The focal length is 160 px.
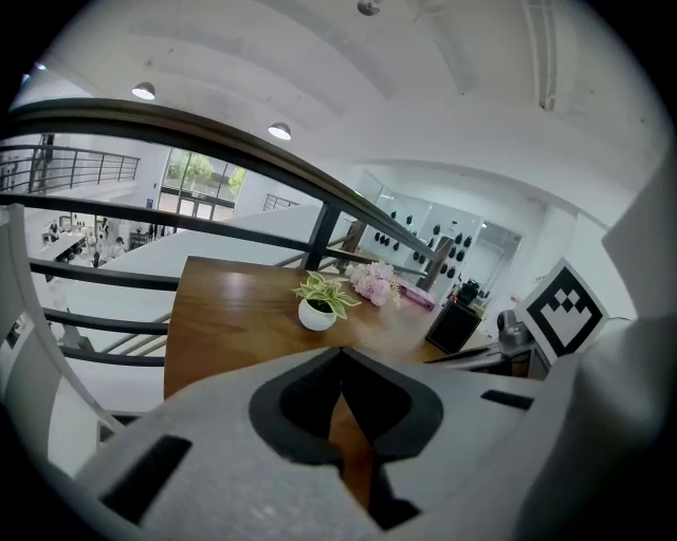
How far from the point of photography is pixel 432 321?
0.490m

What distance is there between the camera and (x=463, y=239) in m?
2.984

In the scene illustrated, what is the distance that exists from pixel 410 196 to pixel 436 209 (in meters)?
0.780

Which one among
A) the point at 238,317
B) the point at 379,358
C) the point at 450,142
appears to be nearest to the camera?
the point at 379,358

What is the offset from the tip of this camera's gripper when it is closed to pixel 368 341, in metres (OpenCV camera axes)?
(0.049, 0.080, 0.164)

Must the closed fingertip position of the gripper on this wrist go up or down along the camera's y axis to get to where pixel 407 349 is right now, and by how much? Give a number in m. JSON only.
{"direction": "down", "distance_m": 0.114}

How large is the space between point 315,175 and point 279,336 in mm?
397

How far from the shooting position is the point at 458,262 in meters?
3.033

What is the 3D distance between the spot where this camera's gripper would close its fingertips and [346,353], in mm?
12

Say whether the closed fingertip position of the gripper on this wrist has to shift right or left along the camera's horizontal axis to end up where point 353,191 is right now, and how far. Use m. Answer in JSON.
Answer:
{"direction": "right", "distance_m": 0.046}

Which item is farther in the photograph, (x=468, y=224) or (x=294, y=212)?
(x=468, y=224)

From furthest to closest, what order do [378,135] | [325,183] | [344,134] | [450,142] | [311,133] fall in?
[311,133]
[344,134]
[378,135]
[450,142]
[325,183]

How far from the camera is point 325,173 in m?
0.410

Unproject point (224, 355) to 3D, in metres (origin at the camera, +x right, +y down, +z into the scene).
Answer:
(-0.124, 0.096, 0.142)

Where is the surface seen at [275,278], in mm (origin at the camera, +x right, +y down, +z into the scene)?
(-142, 22, 352)

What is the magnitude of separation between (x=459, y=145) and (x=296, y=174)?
236.8cm

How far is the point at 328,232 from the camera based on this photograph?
0.546m

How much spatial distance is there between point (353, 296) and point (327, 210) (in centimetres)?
28.7

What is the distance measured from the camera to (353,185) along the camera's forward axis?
3.361 metres

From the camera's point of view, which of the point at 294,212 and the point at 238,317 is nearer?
the point at 238,317

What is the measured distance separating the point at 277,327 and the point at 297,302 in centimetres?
8.3

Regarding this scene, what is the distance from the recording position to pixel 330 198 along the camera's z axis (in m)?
0.468

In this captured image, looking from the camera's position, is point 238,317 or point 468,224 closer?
point 238,317

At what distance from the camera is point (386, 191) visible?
4290 mm

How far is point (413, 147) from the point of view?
6.197ft

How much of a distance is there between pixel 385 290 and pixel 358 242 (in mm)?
2382

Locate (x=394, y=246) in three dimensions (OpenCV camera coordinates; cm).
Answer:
(149.0, -59.2, 405.2)
